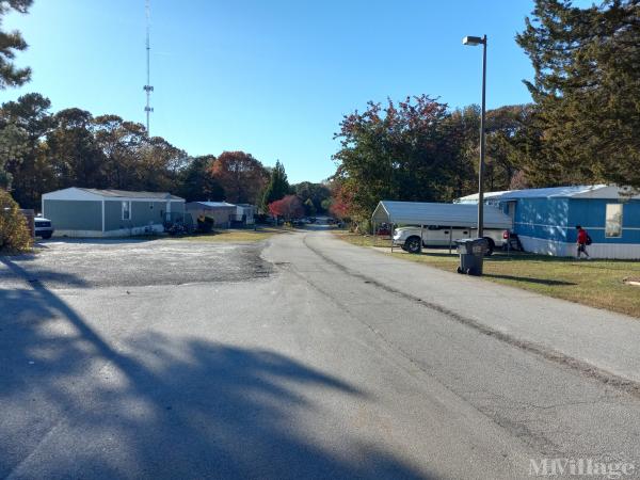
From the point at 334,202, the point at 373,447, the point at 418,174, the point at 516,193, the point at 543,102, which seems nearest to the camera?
the point at 373,447

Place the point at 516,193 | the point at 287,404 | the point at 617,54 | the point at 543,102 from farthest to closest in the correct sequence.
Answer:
the point at 516,193, the point at 543,102, the point at 617,54, the point at 287,404

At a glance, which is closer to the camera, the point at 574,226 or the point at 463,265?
the point at 463,265

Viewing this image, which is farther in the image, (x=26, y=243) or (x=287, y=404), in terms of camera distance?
(x=26, y=243)

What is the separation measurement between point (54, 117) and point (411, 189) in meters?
38.7

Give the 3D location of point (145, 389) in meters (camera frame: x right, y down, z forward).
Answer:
(-1.76, 1.52, 5.30)

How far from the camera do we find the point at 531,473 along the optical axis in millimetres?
3705

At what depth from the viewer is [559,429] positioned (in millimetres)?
4453

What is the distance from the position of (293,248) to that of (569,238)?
1374 centimetres

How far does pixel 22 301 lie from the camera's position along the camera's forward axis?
10.2 meters

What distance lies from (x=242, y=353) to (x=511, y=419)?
11.2 ft

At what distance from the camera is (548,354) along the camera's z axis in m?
6.94

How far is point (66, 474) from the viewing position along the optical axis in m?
3.56

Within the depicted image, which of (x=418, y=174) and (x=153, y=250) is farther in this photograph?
(x=418, y=174)

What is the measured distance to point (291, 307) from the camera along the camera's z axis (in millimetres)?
10102

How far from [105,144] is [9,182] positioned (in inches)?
955

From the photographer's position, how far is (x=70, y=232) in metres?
39.1

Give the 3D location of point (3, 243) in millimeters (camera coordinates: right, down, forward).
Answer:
(-12006, 142, 19875)

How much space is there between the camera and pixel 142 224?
44938mm

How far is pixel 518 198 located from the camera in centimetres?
2742

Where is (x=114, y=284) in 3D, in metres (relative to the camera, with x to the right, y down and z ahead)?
(-5.05, 1.09, 12.88)

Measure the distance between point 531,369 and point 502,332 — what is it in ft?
6.70

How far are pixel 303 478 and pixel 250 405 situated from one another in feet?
4.71
